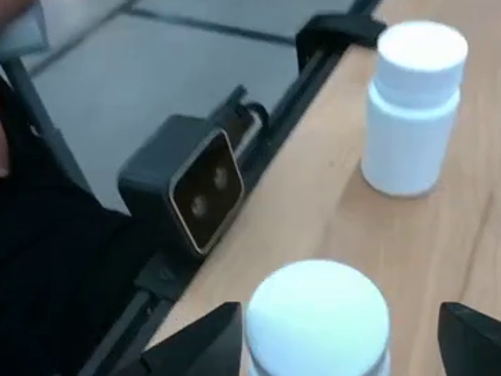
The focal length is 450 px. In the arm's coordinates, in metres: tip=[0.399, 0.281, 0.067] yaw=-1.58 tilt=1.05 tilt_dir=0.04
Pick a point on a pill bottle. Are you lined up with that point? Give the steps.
Pill bottle: pixel (320, 357)
Spot straight below the gripper: (336, 318)
Gap right in the picture ≈ -0.004 m
Gap up in the picture ≈ -0.011 m
Picture right, in the arm's axes = (cos(yaw), sin(yaw)) = (cos(-1.58), sin(-1.58)) = (-0.009, -1.000)
Picture up, in the arm's axes = (-sin(yaw), cos(yaw)) = (1.000, -0.009)
Move = gap right * picture right + gap up * picture up = -0.004 * (-0.009, -1.000) + (-0.011) * (1.000, -0.009) = (-0.011, 0.004) m
Target = tip + move = (0.399, 0.281) + (-0.011, 0.004) = (0.388, 0.285) m
Length of the move = sqrt((-0.011)^2 + 0.004^2) = 0.012 m
Lined up (within 0.02 m)? 0.012 < 0.02, so yes
